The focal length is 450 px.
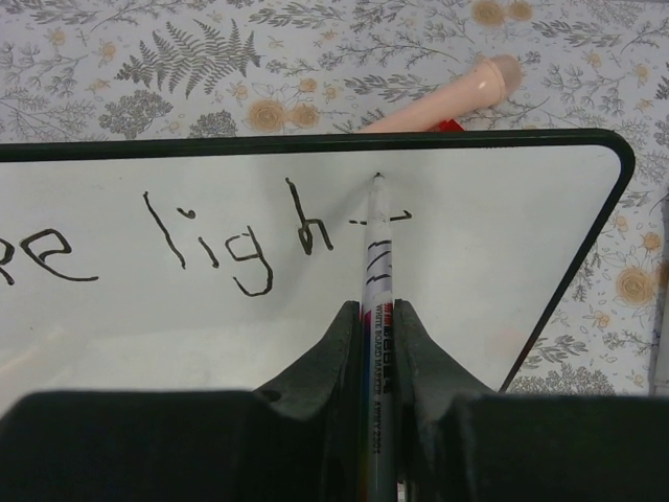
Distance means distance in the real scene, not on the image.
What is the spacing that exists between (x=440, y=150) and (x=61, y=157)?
0.14 m

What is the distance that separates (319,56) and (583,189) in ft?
1.30

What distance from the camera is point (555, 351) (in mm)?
425

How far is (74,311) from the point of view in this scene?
255 mm

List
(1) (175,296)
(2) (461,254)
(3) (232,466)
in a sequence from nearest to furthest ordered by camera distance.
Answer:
(3) (232,466) < (2) (461,254) < (1) (175,296)

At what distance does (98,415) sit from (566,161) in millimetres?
193

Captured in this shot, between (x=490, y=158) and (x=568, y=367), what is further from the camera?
(x=568, y=367)

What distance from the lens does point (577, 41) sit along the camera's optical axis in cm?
51.2

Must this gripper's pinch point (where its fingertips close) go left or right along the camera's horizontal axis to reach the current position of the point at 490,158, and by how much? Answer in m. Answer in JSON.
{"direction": "right", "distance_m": 0.050}

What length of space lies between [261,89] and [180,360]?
0.33 metres

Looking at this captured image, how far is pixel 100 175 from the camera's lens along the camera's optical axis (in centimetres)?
18.7

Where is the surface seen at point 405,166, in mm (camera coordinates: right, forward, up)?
(29, 184, 34)

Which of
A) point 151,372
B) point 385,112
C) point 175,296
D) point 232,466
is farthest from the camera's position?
point 385,112

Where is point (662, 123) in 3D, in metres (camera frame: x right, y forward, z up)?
(0.376, 0.481, 0.146)

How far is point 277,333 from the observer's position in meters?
0.28

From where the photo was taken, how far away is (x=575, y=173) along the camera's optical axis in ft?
0.61

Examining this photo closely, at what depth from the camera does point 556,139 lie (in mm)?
173

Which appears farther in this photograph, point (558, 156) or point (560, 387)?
point (560, 387)

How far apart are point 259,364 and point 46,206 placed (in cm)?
16.0

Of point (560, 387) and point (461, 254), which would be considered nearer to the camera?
point (461, 254)

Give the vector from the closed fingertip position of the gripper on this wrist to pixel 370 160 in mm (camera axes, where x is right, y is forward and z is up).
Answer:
(0, 33, 56)

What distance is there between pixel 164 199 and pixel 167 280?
0.185ft

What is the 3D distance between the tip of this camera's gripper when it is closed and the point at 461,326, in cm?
15.0

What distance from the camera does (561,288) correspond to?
25.1cm

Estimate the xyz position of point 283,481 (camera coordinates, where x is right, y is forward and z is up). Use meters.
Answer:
(-0.004, 0.036, -0.018)

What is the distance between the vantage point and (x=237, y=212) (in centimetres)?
20.2

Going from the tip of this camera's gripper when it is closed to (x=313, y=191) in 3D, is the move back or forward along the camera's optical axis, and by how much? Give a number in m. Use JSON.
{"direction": "forward", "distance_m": 0.045}
